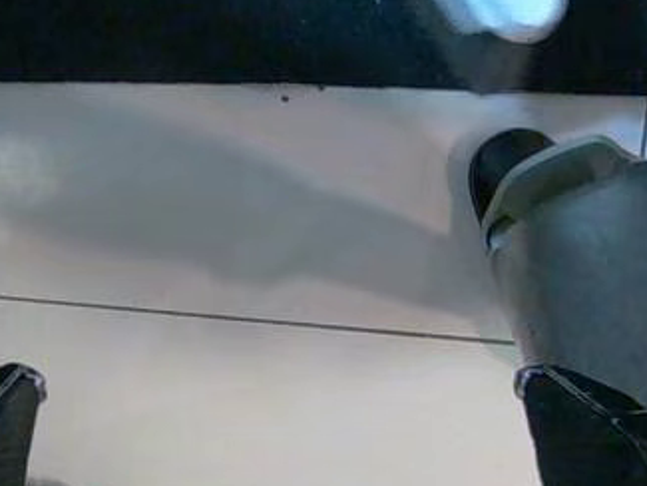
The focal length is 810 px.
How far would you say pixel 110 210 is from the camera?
645 mm

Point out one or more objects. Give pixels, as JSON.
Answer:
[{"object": "floor tiles", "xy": [245, 453]}]

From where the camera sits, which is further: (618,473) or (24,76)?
(24,76)

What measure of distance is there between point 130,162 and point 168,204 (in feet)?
0.147

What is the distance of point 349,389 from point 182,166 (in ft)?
0.722

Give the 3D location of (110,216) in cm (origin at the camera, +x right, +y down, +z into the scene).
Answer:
(-17.4, -2.2, 64.6)

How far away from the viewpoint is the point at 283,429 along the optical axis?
658 mm

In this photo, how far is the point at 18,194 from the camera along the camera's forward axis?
2.146ft

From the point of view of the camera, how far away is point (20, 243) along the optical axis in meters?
0.661

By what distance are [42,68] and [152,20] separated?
0.100 metres

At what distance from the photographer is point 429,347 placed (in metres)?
0.633

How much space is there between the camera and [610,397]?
0.101 m

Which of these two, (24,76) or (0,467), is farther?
(24,76)

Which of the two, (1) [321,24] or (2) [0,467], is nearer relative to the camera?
(2) [0,467]

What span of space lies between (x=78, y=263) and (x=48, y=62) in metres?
0.163

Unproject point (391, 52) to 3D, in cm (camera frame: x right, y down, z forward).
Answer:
(4.7, -13.6, 59.8)

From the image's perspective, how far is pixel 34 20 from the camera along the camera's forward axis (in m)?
0.619

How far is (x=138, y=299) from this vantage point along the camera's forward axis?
65.5 cm
